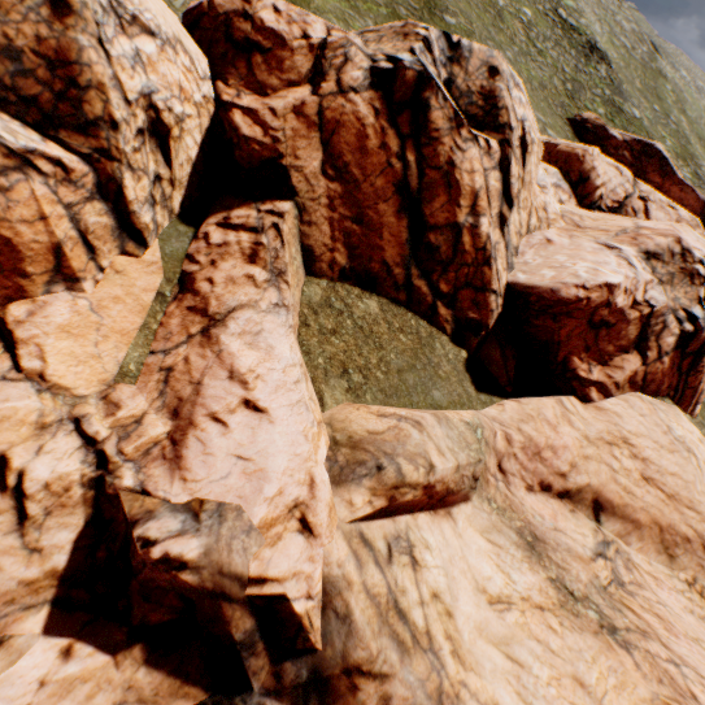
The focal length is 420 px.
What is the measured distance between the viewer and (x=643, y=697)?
1049cm

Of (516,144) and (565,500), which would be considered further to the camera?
(516,144)

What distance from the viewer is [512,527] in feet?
46.8

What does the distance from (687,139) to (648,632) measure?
53.7 metres

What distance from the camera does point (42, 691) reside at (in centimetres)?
763

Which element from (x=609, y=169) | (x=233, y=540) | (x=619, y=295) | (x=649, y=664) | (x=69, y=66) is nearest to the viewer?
(x=233, y=540)

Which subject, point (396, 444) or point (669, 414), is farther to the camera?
point (669, 414)

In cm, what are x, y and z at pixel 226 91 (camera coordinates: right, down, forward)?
(-466, -960, 1538)

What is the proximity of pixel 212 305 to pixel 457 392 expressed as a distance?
10064mm

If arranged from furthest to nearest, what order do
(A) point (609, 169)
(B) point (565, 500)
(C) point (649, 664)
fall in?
1. (A) point (609, 169)
2. (B) point (565, 500)
3. (C) point (649, 664)

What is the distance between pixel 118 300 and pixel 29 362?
290 cm

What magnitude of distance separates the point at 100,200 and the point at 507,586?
16.1 metres

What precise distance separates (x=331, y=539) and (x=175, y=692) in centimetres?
437

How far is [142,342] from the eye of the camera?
12532mm

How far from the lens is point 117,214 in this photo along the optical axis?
12.3 m

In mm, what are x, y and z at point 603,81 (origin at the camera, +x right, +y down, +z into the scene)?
(24788, -26839, 42066)

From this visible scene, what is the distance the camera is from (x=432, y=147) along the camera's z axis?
16.5m

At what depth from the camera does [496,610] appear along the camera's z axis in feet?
37.4

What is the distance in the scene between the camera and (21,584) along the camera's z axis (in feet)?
28.1

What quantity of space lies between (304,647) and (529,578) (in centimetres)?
734

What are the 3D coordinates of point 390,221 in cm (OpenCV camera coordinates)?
(149, -523, 1675)

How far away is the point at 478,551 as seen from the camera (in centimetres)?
1281

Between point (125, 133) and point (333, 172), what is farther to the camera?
point (333, 172)
